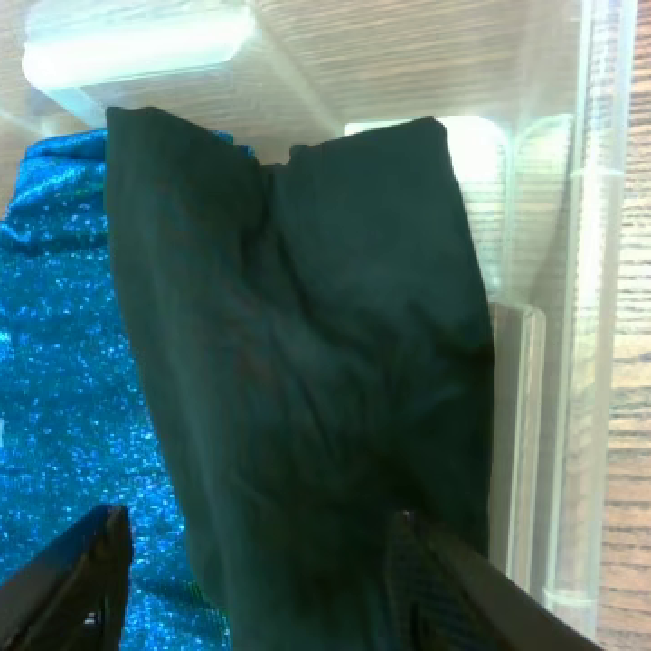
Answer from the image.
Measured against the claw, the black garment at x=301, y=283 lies right.
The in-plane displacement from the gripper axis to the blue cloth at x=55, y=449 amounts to 0.080m left and 0.070m down.
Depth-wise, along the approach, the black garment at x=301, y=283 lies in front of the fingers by 0.123m.
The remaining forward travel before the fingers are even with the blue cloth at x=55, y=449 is 0.116m.
